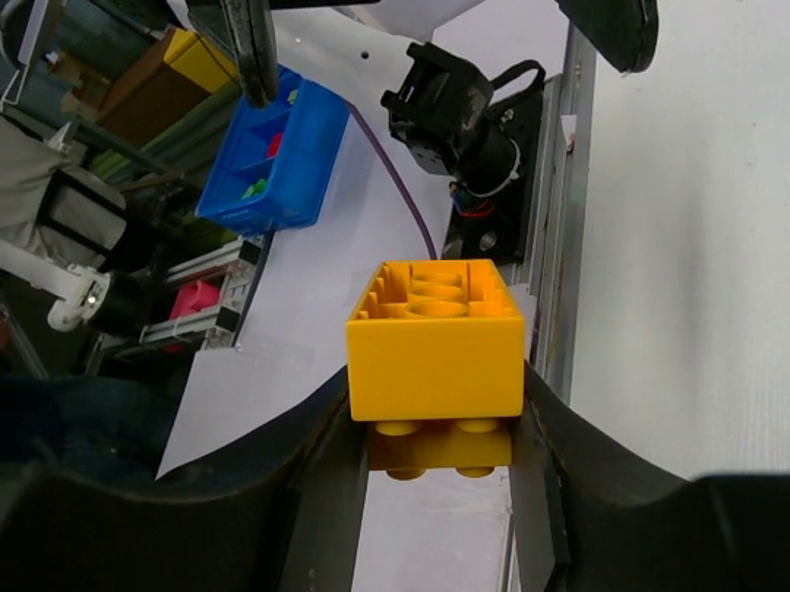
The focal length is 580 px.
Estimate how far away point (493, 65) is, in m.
0.67
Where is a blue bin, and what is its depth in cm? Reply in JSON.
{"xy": [307, 116], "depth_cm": 80.9}
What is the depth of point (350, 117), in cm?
86.8
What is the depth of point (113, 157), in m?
3.77
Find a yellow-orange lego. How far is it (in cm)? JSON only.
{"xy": [433, 325], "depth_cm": 10.2}
